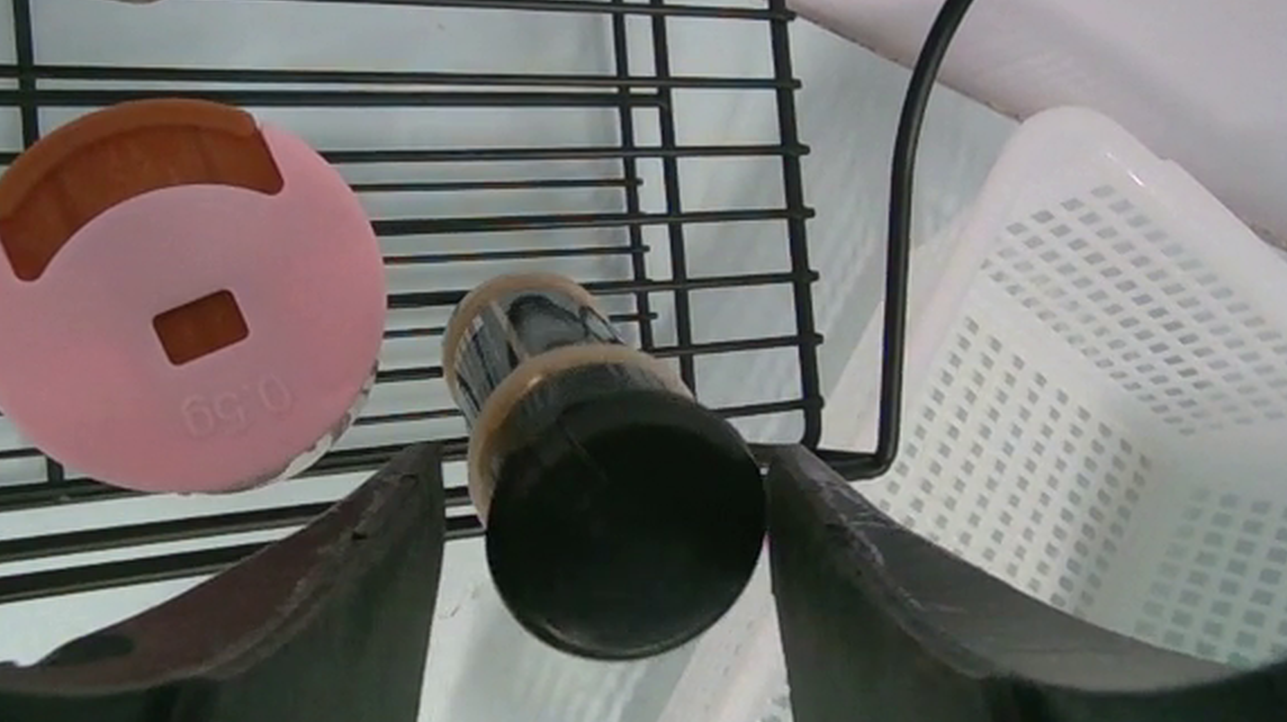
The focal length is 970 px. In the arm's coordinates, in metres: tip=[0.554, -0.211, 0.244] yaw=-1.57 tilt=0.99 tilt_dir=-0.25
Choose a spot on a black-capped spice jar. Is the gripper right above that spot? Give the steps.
Black-capped spice jar: pixel (613, 471)
Spot straight below the gripper: (606, 471)
Error right in the image ≈ -0.007 m
Error up in the image ≈ 0.001 m
Image right, in the arm's axes = (cos(yaw), sin(yaw)) = (cos(-1.57), sin(-1.57)) = (0.001, -1.000)
Image up, in the arm's axes = (-sin(yaw), cos(yaw)) = (1.000, 0.001)
Move = error right × image right + error up × image up = -0.007 × (0.001, -1.000) + 0.001 × (1.000, 0.001) = (0.001, 0.007) m
New position = tip + move = (0.554, -0.211) + (0.001, 0.007) = (0.555, -0.204) m
Distance to move = √(0.001² + 0.007²) = 0.007 m
Lined up (within 0.02 m)? 0.007 < 0.02, so yes
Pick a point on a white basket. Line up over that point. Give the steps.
White basket: pixel (1168, 459)
Spot straight below the gripper: (606, 471)
Error right in the image ≈ 0.380 m
Error up in the image ≈ -0.014 m
Image right, in the arm's axes = (cos(yaw), sin(yaw)) = (cos(-1.57), sin(-1.57)) = (0.001, -1.000)
Image up, in the arm's axes = (-sin(yaw), cos(yaw)) = (1.000, 0.001)
Move = error right × image right + error up × image up = 0.380 × (0.001, -1.000) + (-0.014) × (1.000, 0.001) = (-0.014, -0.380) m
New position = tip + move = (0.554, -0.211) + (-0.014, -0.380) = (0.540, -0.591) m
Distance to move = √((-0.014)² + (-0.380)²) = 0.380 m
Lined up to begin with (within 0.02 m)? 0.380 ≥ 0.02, so no
